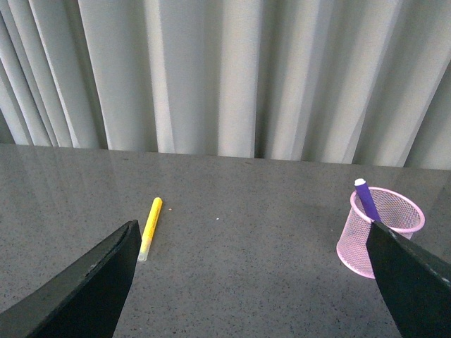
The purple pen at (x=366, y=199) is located 33.3 cm from the end effector's fingertips.
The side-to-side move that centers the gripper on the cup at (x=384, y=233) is 4.3 cm to the right.
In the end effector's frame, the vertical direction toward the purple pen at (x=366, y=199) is down.
